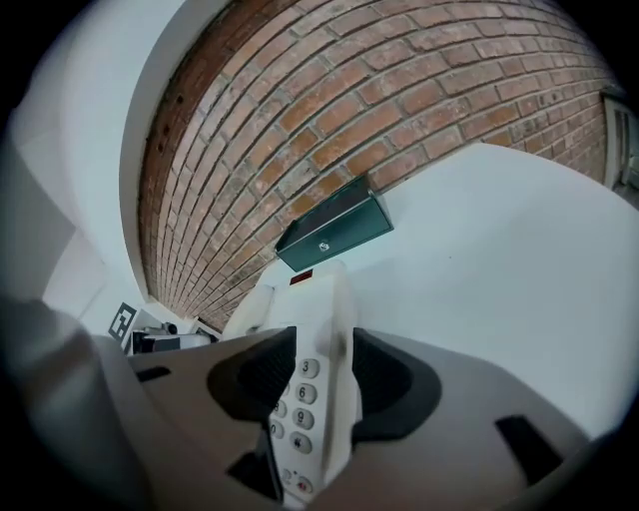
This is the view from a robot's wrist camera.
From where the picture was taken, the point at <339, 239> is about 269 mm away.
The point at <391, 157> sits 300 mm from the camera.
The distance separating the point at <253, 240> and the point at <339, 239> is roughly 377 mm.
